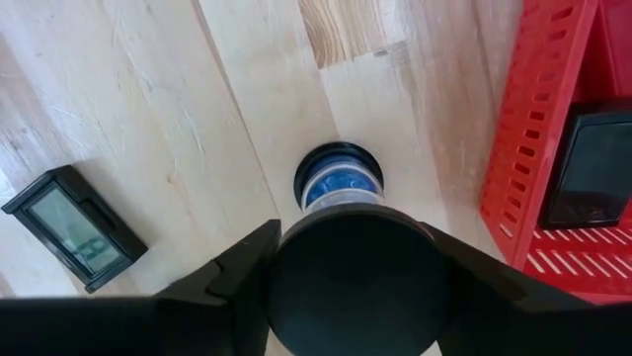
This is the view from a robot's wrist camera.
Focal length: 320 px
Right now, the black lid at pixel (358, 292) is 0.037 m from the gripper tips.
